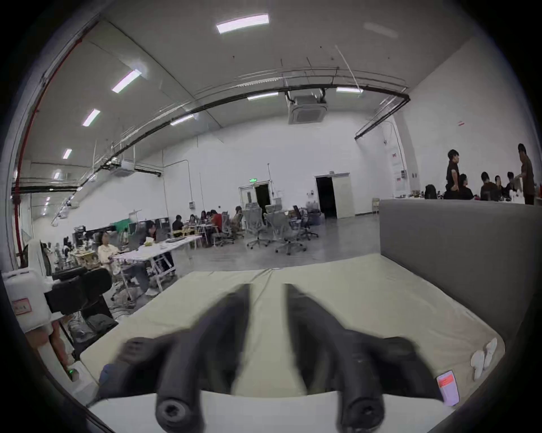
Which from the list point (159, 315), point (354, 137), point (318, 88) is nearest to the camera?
point (159, 315)

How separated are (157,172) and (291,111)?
786.2cm

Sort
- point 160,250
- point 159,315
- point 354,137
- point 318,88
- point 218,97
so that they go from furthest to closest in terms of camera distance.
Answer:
point 354,137, point 218,97, point 318,88, point 160,250, point 159,315

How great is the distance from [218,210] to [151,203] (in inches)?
177.40

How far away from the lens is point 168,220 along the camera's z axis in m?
7.715

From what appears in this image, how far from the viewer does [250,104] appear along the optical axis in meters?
5.572

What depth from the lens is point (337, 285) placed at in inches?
38.21

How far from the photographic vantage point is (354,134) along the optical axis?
655.2 centimetres

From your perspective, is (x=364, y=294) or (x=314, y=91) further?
(x=314, y=91)

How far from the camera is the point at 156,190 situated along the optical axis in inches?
300.65

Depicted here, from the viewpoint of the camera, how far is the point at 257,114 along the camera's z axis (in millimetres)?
6507

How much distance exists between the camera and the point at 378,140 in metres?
6.425

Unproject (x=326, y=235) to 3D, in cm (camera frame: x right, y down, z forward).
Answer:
(159.1, 53.8, 443.9)

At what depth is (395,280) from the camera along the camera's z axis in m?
0.800

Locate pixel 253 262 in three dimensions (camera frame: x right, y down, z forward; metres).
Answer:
(-0.356, 0.922, 3.157)

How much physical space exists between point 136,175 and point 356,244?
11907 mm

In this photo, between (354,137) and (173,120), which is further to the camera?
(354,137)

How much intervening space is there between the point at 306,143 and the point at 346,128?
91.28 inches

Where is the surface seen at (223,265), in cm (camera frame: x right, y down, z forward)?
(-100.5, 101.0, 316.3)

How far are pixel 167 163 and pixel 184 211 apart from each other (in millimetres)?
3017

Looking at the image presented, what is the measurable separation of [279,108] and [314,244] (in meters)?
6.140

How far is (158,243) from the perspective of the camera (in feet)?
6.987
